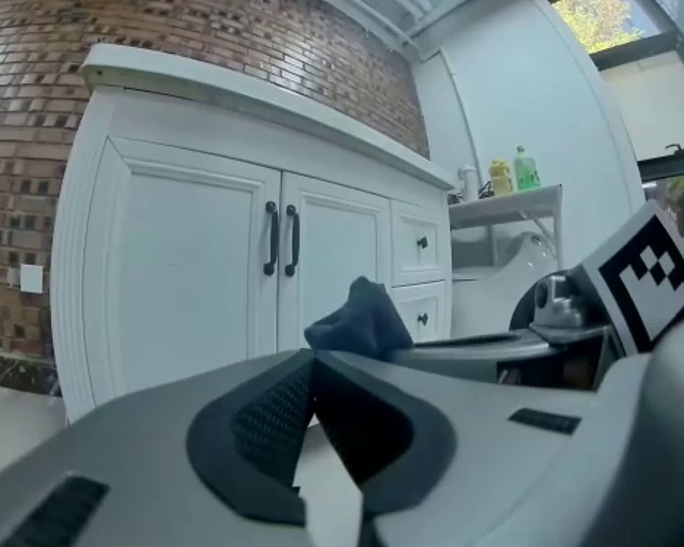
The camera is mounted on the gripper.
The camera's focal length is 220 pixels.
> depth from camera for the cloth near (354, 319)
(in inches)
That's 5.9 inches.
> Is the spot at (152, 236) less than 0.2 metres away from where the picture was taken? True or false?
False.
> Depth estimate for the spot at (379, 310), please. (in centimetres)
Depth: 15.5 centimetres.
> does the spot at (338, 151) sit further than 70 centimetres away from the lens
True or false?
False.
